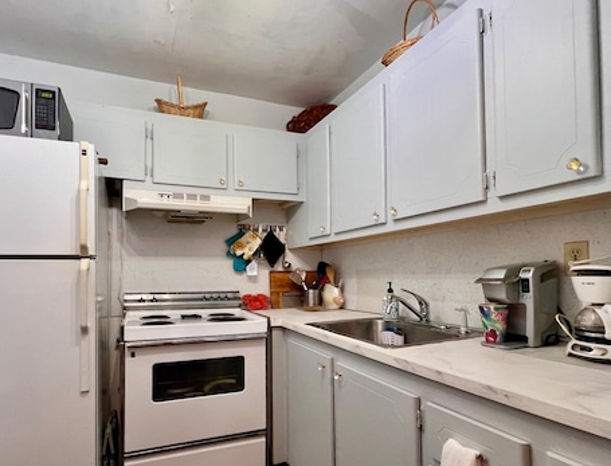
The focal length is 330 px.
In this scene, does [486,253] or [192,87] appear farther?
[192,87]

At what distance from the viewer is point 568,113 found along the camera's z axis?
3.46 feet

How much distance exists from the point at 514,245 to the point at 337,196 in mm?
950

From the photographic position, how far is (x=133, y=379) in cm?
153

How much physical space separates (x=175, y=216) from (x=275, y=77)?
1.19 metres

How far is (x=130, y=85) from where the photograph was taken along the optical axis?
2307mm

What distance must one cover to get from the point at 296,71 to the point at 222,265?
4.71 feet

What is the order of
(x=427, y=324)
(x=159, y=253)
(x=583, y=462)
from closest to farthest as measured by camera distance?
1. (x=583, y=462)
2. (x=427, y=324)
3. (x=159, y=253)

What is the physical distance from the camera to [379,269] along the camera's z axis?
7.31 ft

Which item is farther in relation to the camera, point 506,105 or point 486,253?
point 486,253

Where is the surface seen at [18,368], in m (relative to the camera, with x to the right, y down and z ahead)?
(-1.17, 0.55, 1.19)

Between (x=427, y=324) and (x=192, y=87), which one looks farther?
(x=192, y=87)

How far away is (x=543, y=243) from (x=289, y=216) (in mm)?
1683

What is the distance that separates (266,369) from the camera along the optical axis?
1.86 meters

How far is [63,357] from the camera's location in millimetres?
1260

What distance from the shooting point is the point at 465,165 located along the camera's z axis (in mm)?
1341

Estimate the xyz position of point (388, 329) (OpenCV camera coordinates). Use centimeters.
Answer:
(44, 54, 183)

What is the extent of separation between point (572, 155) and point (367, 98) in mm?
1052

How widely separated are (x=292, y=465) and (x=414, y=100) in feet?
6.57

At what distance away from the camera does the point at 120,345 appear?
1581 mm

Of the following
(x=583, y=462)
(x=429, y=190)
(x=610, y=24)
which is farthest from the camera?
(x=429, y=190)

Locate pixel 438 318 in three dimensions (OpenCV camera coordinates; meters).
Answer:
(0.67, 0.46, 1.79)

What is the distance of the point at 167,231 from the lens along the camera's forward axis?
231 cm
